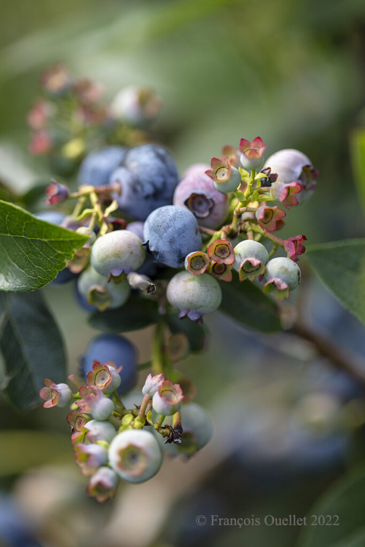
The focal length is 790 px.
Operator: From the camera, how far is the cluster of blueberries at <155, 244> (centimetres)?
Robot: 15.5 cm
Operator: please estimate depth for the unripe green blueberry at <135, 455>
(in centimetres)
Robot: 14.1 cm
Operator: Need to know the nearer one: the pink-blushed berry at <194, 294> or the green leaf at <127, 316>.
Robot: the pink-blushed berry
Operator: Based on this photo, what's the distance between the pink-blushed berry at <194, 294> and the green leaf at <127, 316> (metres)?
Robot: 0.031 m
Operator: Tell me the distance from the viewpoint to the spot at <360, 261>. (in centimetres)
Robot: 17.7 cm
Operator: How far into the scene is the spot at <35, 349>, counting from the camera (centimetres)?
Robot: 18.0 cm
